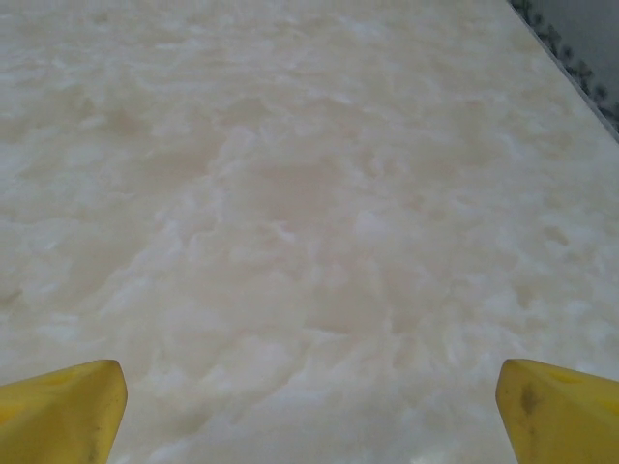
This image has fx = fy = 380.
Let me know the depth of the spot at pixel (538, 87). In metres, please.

Approximately 0.294 m.

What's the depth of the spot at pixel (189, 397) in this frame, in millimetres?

173 mm or so.

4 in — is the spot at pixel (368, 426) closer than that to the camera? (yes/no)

no

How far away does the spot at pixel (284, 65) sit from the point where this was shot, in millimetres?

Close to 300 mm.

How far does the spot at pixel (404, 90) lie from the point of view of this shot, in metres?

About 0.288 m from the camera.

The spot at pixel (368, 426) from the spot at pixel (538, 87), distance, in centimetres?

Close to 28.2 cm.

